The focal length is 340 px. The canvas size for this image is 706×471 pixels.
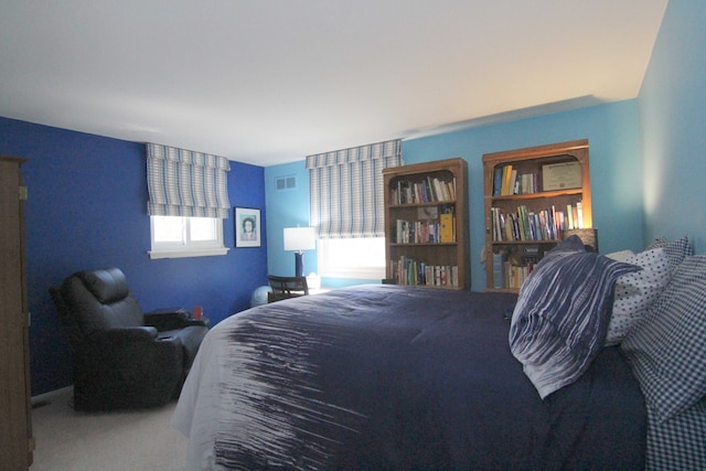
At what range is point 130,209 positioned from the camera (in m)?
3.50

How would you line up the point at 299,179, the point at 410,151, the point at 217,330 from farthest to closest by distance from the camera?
1. the point at 299,179
2. the point at 410,151
3. the point at 217,330

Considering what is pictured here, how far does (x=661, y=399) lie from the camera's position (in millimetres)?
766

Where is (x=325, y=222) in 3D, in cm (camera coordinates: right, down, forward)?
(-35, -17, 438)

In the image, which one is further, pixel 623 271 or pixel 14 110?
pixel 14 110

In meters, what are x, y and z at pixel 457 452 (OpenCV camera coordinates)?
(0.29, 0.60, 0.93)

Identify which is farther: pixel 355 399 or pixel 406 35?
pixel 406 35

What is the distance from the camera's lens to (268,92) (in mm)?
2518

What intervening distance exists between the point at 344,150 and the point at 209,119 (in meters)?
1.65

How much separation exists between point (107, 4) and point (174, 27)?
11.0 inches

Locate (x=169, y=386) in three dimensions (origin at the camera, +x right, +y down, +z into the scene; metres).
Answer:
(-1.38, 1.13, 2.54)

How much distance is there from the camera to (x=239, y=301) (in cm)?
457

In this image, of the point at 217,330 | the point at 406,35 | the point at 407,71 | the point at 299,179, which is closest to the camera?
the point at 217,330

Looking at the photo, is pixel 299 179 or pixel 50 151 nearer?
pixel 50 151

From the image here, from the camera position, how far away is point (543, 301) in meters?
1.08

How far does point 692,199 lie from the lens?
1497 millimetres

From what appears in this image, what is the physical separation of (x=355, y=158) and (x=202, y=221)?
2067 millimetres

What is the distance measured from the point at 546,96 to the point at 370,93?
1.43 m

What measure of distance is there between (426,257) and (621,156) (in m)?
1.92

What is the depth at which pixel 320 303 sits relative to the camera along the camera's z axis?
1862mm

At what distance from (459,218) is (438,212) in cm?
37

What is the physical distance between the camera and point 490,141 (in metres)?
3.38

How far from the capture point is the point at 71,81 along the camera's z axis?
2215mm
